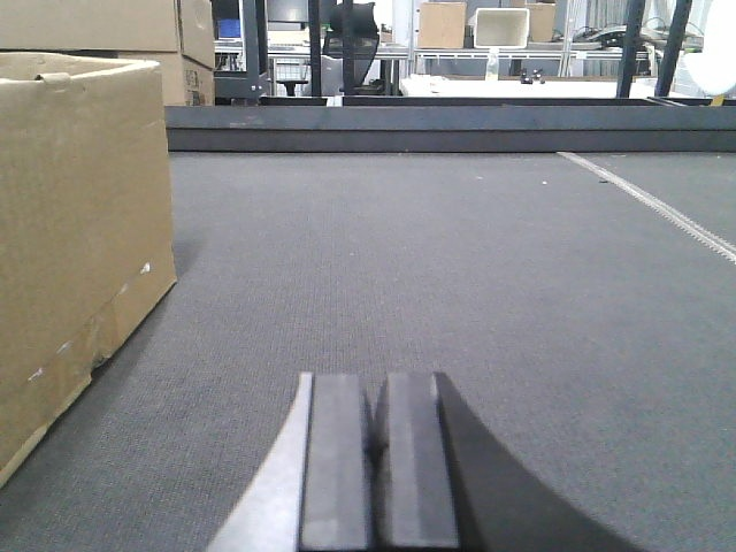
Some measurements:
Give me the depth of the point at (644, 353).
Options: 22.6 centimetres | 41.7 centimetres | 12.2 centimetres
41.7 centimetres
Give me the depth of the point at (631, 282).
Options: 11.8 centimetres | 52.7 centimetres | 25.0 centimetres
52.7 centimetres
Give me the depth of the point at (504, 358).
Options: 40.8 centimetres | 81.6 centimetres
40.8 centimetres
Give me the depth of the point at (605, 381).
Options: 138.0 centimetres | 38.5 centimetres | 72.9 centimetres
38.5 centimetres
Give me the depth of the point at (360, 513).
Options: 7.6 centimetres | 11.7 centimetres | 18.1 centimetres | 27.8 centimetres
7.6 centimetres
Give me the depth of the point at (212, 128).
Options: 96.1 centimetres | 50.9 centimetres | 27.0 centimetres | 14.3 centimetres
96.1 centimetres
